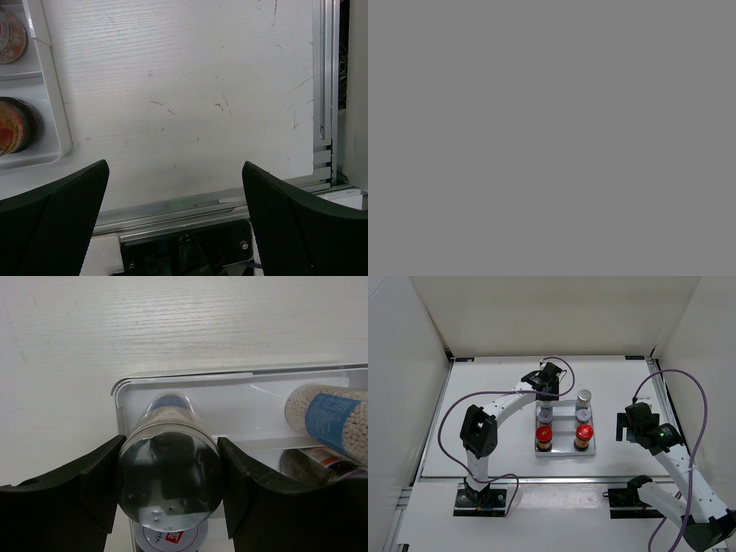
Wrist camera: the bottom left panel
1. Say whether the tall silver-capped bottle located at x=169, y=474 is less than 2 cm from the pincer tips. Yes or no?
no
